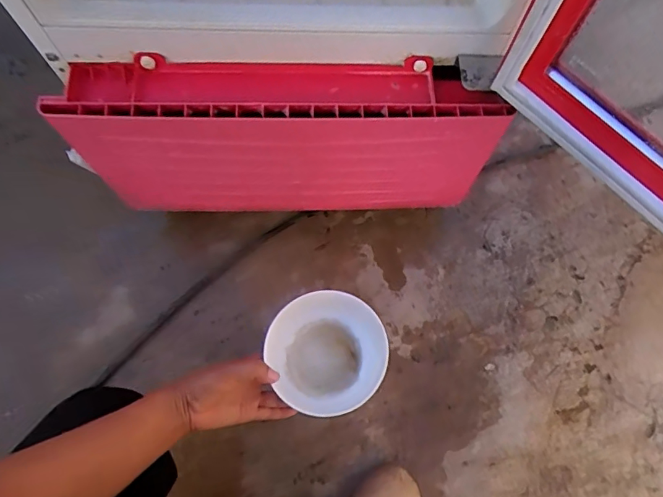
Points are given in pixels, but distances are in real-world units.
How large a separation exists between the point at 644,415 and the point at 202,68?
32.37 inches

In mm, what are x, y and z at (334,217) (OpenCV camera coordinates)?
(6, -54, 843)

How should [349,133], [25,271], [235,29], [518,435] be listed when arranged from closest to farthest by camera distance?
[235,29] < [349,133] < [518,435] < [25,271]

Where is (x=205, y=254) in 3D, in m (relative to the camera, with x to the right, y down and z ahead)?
(-0.210, 0.010, 0.819)

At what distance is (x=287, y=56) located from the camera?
54.3 centimetres

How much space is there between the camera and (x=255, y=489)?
0.695 m

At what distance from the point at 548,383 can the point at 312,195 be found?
19.08 inches

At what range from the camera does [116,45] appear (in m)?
0.518

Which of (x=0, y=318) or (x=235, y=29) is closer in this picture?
(x=235, y=29)

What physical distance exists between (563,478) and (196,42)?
77.8cm

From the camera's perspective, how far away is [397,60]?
0.559m

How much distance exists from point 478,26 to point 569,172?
45.6 cm

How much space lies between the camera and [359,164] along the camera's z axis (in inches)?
25.30

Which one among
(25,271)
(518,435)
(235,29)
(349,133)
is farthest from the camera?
(25,271)

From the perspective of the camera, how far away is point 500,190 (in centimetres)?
87.1

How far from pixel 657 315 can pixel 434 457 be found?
0.459 m

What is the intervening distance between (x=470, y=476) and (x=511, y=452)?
7.5 centimetres

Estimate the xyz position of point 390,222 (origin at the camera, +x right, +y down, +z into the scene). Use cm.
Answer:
(10.6, -4.7, 85.3)

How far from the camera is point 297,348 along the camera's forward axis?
603 millimetres

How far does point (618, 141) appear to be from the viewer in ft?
1.594

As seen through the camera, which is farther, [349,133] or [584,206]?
[584,206]

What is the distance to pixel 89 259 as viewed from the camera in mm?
811

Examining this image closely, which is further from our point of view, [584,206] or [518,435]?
[584,206]
